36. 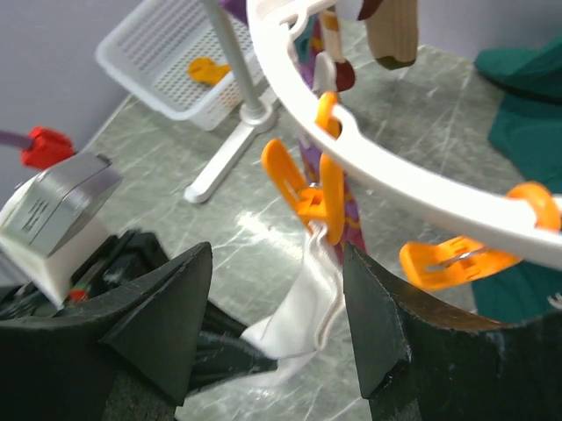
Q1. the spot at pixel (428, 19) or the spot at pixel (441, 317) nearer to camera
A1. The spot at pixel (441, 317).

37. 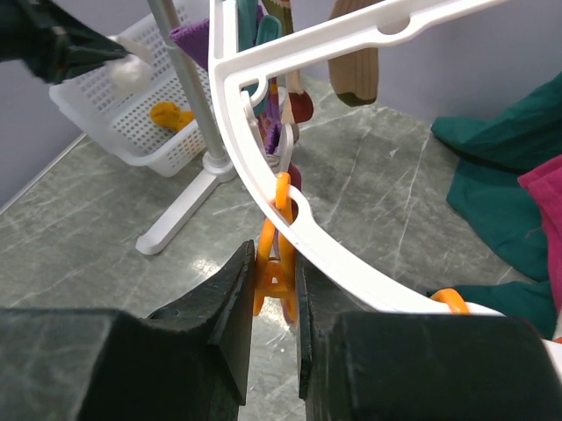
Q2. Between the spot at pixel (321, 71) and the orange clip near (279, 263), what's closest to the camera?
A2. The orange clip near (279, 263).

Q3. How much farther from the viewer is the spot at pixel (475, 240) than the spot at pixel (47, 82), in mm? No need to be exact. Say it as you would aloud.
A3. One hundred seven millimetres.

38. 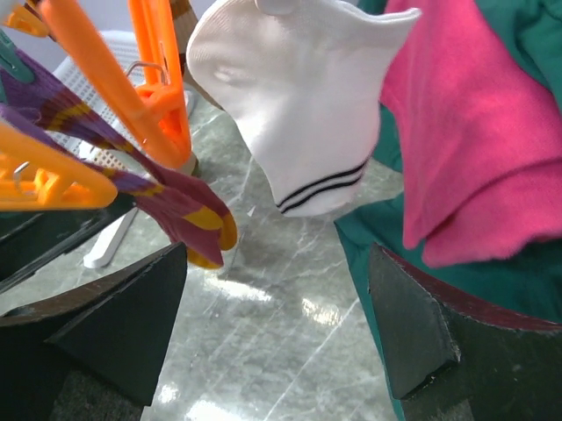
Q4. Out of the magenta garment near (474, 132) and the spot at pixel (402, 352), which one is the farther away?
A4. The magenta garment near (474, 132).

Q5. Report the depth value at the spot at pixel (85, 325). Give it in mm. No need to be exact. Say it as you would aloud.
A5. Seventy-six millimetres.

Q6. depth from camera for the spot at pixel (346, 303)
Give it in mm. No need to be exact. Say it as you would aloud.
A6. Four hundred forty-four millimetres.

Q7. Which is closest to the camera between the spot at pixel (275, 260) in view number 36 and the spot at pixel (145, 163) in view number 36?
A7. The spot at pixel (275, 260) in view number 36.

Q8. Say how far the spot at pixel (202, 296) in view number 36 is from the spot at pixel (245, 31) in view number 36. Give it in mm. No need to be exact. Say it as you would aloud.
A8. Six hundred sixty-three millimetres.

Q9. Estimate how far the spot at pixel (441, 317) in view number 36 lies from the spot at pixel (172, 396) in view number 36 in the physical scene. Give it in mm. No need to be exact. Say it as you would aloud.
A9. Seventy-eight millimetres.

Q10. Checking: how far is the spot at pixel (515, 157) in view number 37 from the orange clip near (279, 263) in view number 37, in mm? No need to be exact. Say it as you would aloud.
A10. Four hundred eighty-seven millimetres.

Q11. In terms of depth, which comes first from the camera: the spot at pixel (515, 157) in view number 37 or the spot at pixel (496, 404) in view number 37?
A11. The spot at pixel (496, 404) in view number 37.

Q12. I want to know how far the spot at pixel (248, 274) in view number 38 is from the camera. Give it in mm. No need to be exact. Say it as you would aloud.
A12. Five hundred two millimetres.

